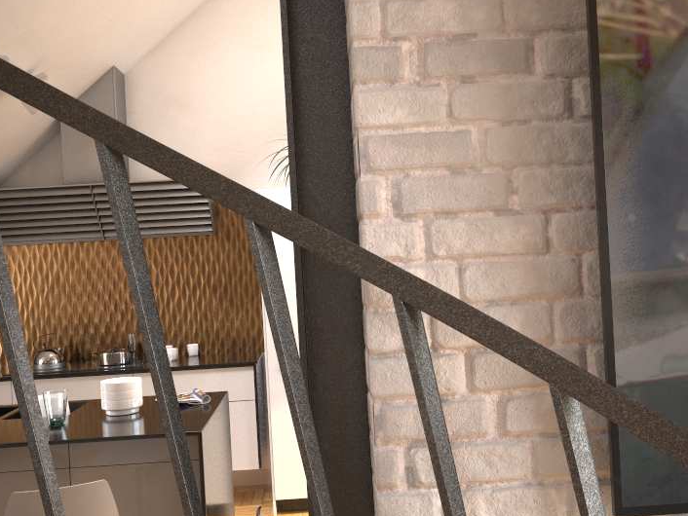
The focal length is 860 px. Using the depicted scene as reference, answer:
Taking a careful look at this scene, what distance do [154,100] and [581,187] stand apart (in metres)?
5.08

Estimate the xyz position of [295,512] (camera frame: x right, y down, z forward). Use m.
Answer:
(-0.30, 1.57, 5.37)

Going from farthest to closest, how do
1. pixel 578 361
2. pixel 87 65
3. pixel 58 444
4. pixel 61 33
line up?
pixel 87 65
pixel 61 33
pixel 58 444
pixel 578 361

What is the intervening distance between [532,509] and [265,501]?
4.49m

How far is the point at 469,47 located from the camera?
137cm

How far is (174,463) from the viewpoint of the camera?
51.1 inches

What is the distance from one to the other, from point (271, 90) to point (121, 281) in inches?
67.3

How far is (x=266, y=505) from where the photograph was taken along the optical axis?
5.55m

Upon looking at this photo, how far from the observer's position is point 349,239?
1525mm

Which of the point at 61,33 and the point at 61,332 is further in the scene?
the point at 61,332

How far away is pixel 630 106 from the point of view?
4.23ft

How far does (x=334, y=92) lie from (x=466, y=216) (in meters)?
0.35

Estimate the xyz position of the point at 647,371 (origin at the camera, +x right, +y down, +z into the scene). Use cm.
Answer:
(46, 17, 131)

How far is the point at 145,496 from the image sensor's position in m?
3.73

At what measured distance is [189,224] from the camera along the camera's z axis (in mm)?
5940

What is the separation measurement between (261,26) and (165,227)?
157 centimetres

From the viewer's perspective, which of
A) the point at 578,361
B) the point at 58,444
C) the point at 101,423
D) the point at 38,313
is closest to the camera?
the point at 578,361

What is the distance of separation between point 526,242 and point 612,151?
0.19 metres

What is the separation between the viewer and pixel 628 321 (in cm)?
130

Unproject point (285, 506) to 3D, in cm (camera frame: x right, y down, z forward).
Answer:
(-36, 154, 538)

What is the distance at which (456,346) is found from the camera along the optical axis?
1370mm

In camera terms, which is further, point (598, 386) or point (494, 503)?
point (494, 503)

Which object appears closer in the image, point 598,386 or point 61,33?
point 598,386
